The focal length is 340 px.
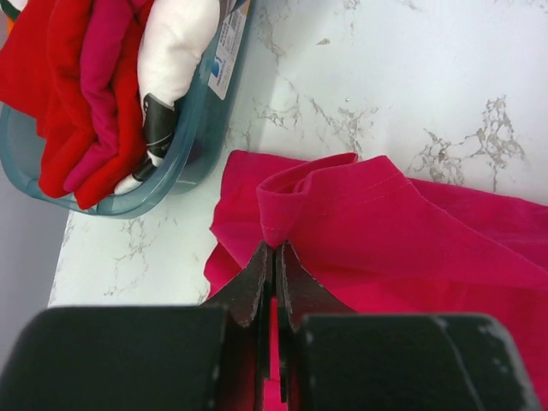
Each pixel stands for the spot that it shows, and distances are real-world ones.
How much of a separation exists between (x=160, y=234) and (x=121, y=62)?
6.85 inches

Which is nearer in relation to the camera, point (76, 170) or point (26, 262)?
point (76, 170)

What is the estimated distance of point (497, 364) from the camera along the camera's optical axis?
0.099 feet

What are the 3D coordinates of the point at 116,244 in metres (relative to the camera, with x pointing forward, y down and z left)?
(0.371, 0.042, 0.181)

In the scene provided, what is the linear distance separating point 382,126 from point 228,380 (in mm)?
262

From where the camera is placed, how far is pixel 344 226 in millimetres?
181

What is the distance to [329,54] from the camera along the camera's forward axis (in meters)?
0.297

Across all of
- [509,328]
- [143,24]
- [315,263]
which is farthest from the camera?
[143,24]

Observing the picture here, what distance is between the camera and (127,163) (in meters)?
0.252

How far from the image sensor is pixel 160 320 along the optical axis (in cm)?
3.3

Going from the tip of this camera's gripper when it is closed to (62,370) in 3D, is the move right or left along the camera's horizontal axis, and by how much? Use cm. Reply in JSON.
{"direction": "left", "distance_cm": 1.8}

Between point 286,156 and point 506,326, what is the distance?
205 mm

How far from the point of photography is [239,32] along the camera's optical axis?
0.299 meters

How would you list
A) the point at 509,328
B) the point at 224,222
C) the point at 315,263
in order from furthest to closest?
1. the point at 224,222
2. the point at 509,328
3. the point at 315,263

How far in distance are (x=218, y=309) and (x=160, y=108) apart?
0.756ft

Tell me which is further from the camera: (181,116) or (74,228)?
(74,228)

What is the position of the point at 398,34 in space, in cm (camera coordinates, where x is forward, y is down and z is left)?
(27.5, -14.2, -9.9)

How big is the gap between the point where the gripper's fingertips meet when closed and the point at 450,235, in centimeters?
12.5

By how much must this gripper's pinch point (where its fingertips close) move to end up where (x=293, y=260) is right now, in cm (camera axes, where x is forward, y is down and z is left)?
(-3.2, 0.0, -0.7)

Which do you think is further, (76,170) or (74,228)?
(74,228)

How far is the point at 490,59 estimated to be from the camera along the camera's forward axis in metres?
0.245

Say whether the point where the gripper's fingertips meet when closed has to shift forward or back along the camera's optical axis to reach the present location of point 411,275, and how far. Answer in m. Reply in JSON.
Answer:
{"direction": "forward", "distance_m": 0.069}

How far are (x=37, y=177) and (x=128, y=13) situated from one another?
0.623 feet

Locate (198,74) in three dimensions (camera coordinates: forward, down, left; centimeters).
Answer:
(24.6, -9.7, 5.9)

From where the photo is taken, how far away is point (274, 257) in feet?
0.406

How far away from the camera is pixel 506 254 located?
205 millimetres

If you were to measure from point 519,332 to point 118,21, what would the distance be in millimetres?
326
